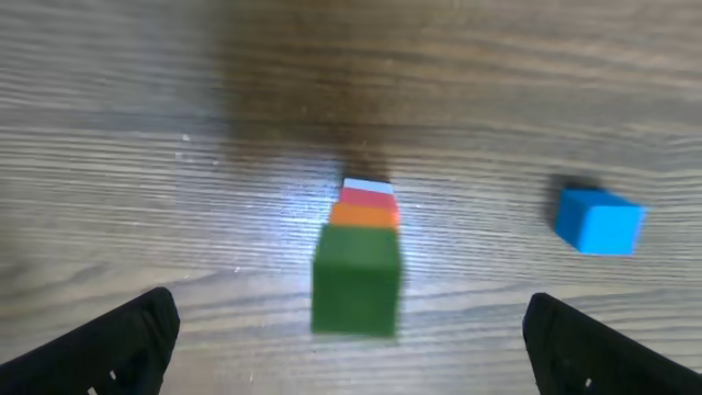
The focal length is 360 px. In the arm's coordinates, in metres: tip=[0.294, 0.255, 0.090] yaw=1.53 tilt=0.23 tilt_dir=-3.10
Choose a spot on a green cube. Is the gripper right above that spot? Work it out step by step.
Green cube: pixel (353, 279)
Going straight down, the gripper lands at: (351, 297)
Offset right in the image ≈ 0.001 m
Offset up in the image ≈ 0.006 m
Image right, in the arm's axes = (cos(yaw), sin(yaw)) = (cos(1.53), sin(1.53)) = (0.041, 0.999)
Image up, in the arm's axes = (-sin(yaw), cos(yaw)) = (-0.999, 0.041)
Move = offset right × image right + offset up × image up = 0.001 × (0.041, 0.999) + 0.006 × (-0.999, 0.041) = (-0.006, 0.001) m
Target = tip + move = (0.294, 0.255) + (-0.006, 0.001) = (0.288, 0.256) m
Distance to move = √((-0.006)² + 0.001²) = 0.006 m
Lined up (within 0.02 m)? 0.006 < 0.02, so yes
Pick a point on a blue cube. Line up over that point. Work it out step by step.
Blue cube: pixel (598, 221)
Going straight down, the gripper lands at: (351, 297)
Offset right in the image ≈ 0.119 m
Offset up in the image ≈ 0.002 m
Image right, in the arm's axes = (cos(yaw), sin(yaw)) = (cos(1.53), sin(1.53)) = (0.041, 0.999)
Image up, in the arm's axes = (-sin(yaw), cos(yaw)) = (-0.999, 0.041)
Move = offset right × image right + offset up × image up = 0.119 × (0.041, 0.999) + 0.002 × (-0.999, 0.041) = (0.003, 0.119) m
Target = tip + move = (0.294, 0.255) + (0.003, 0.119) = (0.297, 0.374) m
Distance to move = √(0.003² + 0.119²) = 0.119 m
Lined up before moving (within 0.02 m)? 0.119 ≥ 0.02, so no
